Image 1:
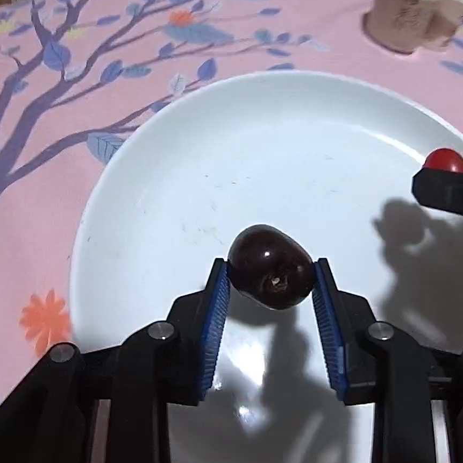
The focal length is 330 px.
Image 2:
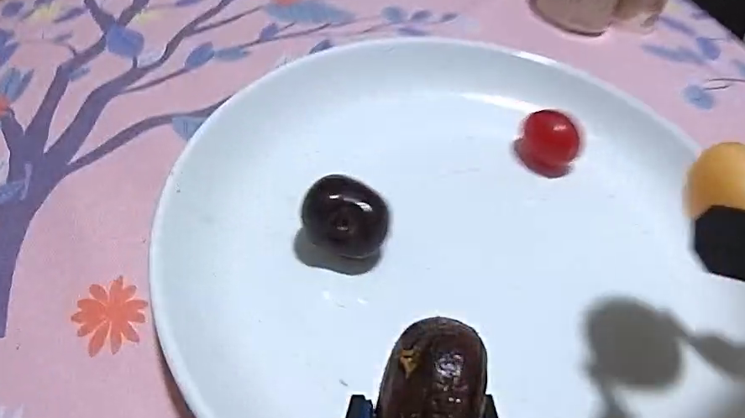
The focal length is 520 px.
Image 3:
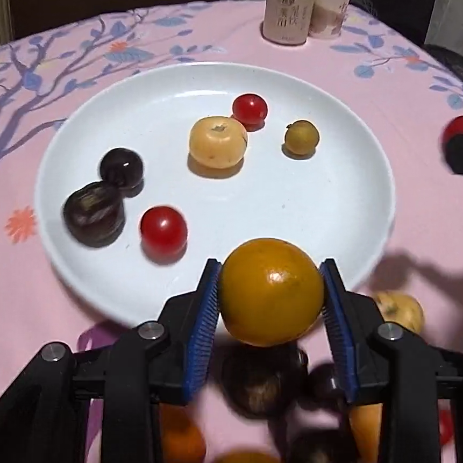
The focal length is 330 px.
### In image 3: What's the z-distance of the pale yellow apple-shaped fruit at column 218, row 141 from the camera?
23 cm.

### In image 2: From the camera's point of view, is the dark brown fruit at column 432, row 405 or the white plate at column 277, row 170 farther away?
The white plate.

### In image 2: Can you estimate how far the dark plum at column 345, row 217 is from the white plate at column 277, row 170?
5 cm.

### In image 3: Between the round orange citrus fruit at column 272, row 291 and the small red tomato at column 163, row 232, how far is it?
11 cm.

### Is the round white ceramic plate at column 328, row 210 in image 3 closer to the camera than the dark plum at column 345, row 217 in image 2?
No.

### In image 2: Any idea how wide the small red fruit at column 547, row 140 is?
3 cm.

